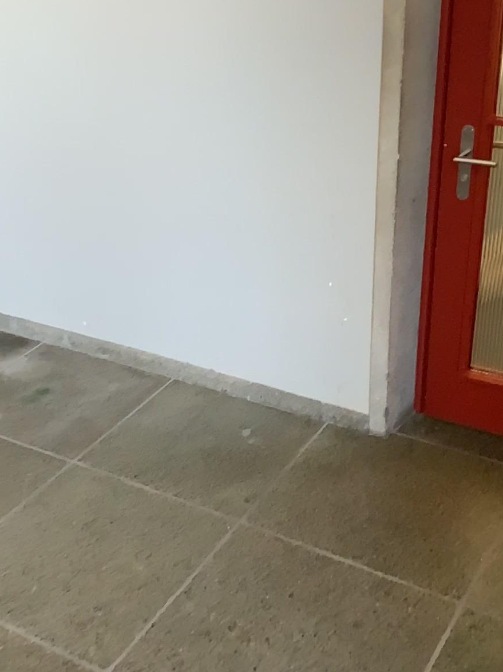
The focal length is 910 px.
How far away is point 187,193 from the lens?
10.7ft

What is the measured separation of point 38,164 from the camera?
3.58 m

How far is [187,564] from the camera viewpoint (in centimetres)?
271

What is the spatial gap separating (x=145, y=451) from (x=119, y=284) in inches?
30.3

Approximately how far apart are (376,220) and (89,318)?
4.83ft

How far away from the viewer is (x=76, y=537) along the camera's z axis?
283 cm

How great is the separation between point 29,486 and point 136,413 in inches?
20.8

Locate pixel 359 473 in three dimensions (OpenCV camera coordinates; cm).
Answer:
(36, 46, 306)

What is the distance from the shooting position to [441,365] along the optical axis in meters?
3.21

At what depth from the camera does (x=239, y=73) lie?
294 centimetres

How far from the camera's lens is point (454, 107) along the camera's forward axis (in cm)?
279

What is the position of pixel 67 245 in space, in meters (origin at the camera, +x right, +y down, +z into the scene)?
(-0.74, -0.37, 3.71)

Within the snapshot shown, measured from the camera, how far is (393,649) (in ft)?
7.84

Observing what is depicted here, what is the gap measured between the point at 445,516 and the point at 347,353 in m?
0.67

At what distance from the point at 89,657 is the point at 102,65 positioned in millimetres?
1971

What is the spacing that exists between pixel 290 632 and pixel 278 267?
1.28m

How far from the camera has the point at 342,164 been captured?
2.87 meters

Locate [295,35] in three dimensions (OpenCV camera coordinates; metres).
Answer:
(0.13, -0.90, 2.77)
